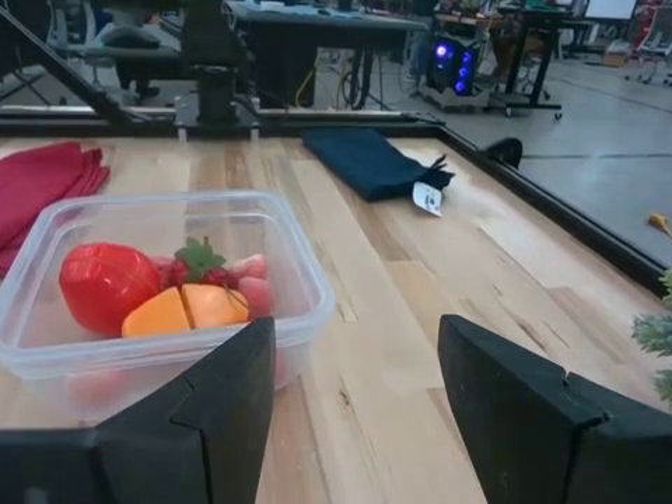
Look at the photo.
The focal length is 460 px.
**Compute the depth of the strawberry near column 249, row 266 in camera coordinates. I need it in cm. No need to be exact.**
33 centimeters

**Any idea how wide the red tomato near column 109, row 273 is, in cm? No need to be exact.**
6 centimeters

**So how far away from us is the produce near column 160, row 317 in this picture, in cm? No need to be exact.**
27 centimeters

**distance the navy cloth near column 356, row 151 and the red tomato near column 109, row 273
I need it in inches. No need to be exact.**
17 inches

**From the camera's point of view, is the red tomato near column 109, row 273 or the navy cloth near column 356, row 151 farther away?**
the navy cloth

